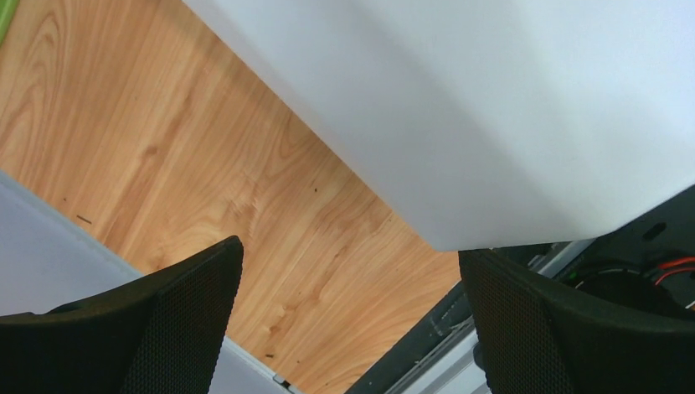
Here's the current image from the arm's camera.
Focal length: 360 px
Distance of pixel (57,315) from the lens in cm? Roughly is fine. 7 cm
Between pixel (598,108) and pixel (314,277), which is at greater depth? Pixel (314,277)
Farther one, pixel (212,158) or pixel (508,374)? Pixel (212,158)
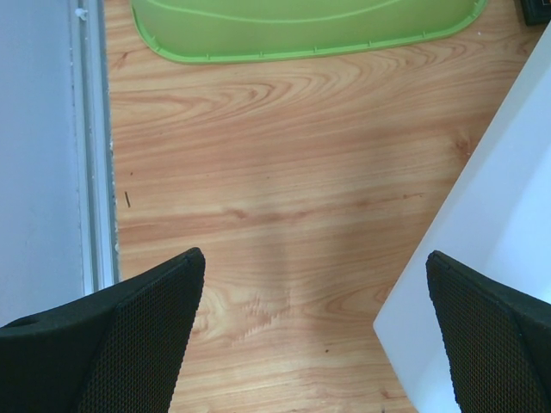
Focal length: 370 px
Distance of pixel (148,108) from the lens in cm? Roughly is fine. 37 cm
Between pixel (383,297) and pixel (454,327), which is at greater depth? Pixel (383,297)
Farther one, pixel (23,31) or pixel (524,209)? Pixel (23,31)
